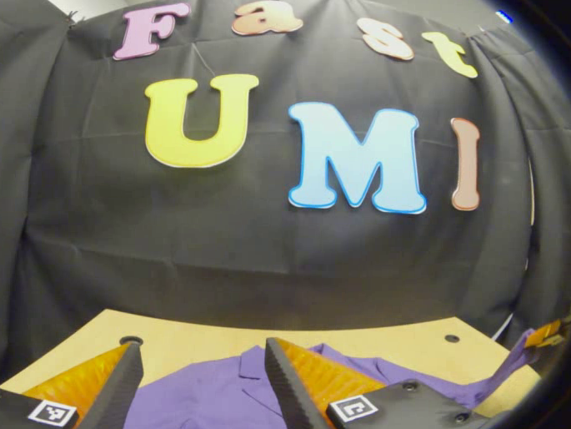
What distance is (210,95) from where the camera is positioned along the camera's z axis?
2.406ft

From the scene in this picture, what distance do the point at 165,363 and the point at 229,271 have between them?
31.9 centimetres

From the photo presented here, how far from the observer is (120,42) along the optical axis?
0.73 meters

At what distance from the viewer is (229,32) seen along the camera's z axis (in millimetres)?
766

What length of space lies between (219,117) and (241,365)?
0.73 metres

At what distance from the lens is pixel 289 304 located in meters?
0.69

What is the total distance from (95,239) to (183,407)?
24.59 inches

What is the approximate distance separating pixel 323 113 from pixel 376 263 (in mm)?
487

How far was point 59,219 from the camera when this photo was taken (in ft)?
2.13

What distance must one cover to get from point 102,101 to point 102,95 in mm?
35

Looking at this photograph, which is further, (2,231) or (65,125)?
(65,125)

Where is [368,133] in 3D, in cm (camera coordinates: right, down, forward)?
(25.3, -25.7, 71.4)

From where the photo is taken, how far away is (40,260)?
2.070ft

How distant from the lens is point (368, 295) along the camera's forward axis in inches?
28.30

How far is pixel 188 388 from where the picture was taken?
1.183 ft

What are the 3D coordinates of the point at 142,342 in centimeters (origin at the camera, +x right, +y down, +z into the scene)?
(-30.7, 34.2, 48.5)

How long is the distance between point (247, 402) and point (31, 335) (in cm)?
102.3

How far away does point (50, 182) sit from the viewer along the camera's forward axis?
65.5 centimetres

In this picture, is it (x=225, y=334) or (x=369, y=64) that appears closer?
(x=225, y=334)

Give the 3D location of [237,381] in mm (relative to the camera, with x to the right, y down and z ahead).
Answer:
(-63, 350, 403)

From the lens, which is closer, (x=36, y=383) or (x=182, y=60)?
(x=36, y=383)
